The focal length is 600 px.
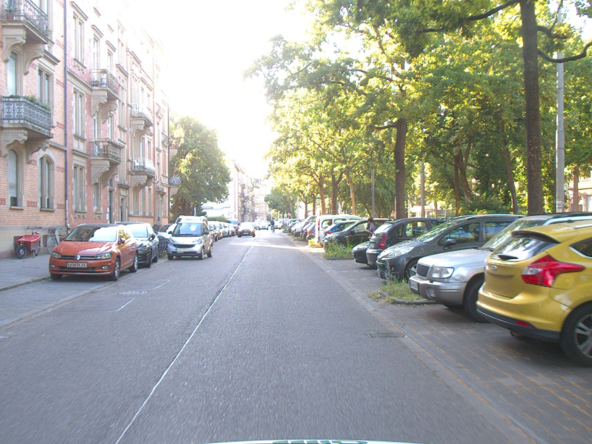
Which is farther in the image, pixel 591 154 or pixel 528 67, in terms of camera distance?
pixel 591 154

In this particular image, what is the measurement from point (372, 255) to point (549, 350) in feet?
31.9

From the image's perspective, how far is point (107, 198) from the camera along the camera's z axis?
117 feet

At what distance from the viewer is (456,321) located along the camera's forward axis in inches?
356

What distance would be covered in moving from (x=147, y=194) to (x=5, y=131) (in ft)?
83.8

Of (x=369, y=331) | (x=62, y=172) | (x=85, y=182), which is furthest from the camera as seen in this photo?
(x=85, y=182)

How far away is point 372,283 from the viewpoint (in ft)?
47.2

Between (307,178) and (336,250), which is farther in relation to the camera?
(307,178)

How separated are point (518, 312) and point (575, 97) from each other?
33959 mm

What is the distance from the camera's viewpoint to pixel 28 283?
14480 millimetres

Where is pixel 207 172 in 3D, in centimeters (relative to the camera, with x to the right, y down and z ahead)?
(-1128, -603, 7630)

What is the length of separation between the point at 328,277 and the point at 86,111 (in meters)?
20.6

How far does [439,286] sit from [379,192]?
5331 centimetres

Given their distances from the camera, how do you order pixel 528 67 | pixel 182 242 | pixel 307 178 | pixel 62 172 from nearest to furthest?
1. pixel 528 67
2. pixel 182 242
3. pixel 62 172
4. pixel 307 178

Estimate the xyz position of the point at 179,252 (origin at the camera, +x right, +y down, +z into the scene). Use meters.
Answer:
(-4.80, 1.21, 24.62)

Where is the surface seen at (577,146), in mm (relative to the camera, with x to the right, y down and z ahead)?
(15985, -4070, 34105)

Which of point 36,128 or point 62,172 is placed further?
point 62,172

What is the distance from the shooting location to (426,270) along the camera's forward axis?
9502mm

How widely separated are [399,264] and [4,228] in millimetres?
15275

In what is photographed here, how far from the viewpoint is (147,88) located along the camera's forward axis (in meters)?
47.8

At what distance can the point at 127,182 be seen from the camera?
40.8 m

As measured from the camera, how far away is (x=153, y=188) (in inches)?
1967

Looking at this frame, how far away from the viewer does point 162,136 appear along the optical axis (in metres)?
54.2
